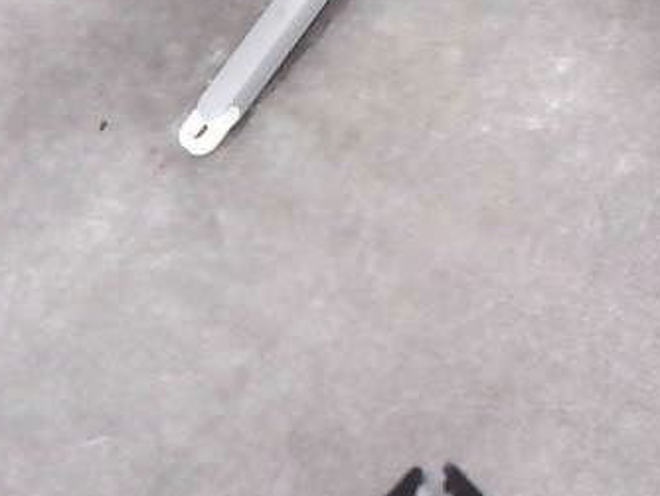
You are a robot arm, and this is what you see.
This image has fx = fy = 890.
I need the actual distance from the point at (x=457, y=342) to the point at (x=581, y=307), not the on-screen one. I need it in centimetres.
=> ~4.3 centimetres
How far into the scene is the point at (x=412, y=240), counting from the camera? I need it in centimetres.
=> ~32.3 centimetres
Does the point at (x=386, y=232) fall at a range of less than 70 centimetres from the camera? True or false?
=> true
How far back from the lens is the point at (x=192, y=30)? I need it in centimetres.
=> ~42.2 centimetres
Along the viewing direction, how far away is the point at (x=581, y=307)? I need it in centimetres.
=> ~28.5 centimetres
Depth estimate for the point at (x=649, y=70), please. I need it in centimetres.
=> ~32.2 centimetres
